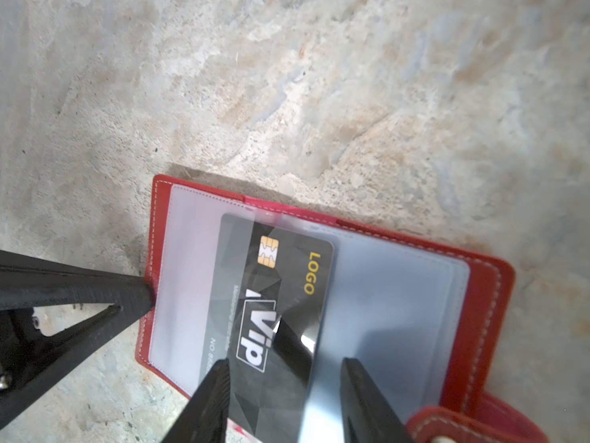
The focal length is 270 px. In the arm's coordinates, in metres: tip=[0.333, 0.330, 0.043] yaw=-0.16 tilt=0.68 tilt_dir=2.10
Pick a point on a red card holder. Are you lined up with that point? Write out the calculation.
Red card holder: pixel (491, 273)
Where the gripper would land, going straight down: (304, 352)
Offset right in the image ≈ 0.064 m
Offset up in the image ≈ 0.034 m
Image right, in the arm's axes = (cos(yaw), sin(yaw)) = (cos(-0.16), sin(-0.16)) = (0.987, -0.159)
Image up, in the arm's axes = (-sin(yaw), cos(yaw)) = (0.159, 0.987)
Move = offset right * image right + offset up * image up = 0.064 * (0.987, -0.159) + 0.034 * (0.159, 0.987) = (0.069, 0.023) m
Goal = tip + move = (0.333, 0.330) + (0.069, 0.023) = (0.402, 0.353) m
Distance to move = sqrt(0.069^2 + 0.023^2) = 0.073 m
Lined up (within 0.02 m)? 0.073 >= 0.02, so no
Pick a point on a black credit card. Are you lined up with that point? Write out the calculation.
Black credit card: pixel (273, 263)
Where the gripper would land, going straight down: (304, 352)
Offset right in the image ≈ -0.015 m
Offset up in the image ≈ 0.034 m
Image right, in the arm's axes = (cos(yaw), sin(yaw)) = (cos(-0.16), sin(-0.16)) = (0.987, -0.159)
Image up, in the arm's axes = (-sin(yaw), cos(yaw)) = (0.159, 0.987)
Move = offset right * image right + offset up * image up = -0.015 * (0.987, -0.159) + 0.034 * (0.159, 0.987) = (-0.009, 0.036) m
Goal = tip + move = (0.333, 0.330) + (-0.009, 0.036) = (0.324, 0.366) m
Distance to move = sqrt((-0.009)^2 + 0.036^2) = 0.037 m
Lined up (within 0.02 m)? 0.037 >= 0.02, so no
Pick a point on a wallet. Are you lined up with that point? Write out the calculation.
Wallet: pixel (286, 288)
Where the gripper would land, going straight down: (304, 352)
Offset right in the image ≈ -0.008 m
Offset up in the image ≈ 0.024 m
Image right, in the arm's axes = (cos(yaw), sin(yaw)) = (cos(-0.16), sin(-0.16)) = (0.987, -0.159)
Image up, in the arm's axes = (-sin(yaw), cos(yaw)) = (0.159, 0.987)
Move = offset right * image right + offset up * image up = -0.008 * (0.987, -0.159) + 0.024 * (0.159, 0.987) = (-0.004, 0.025) m
Goal = tip + move = (0.333, 0.330) + (-0.004, 0.025) = (0.329, 0.355) m
Distance to move = sqrt((-0.004)^2 + 0.025^2) = 0.025 m
Lined up (within 0.02 m)? 0.025 >= 0.02, so no
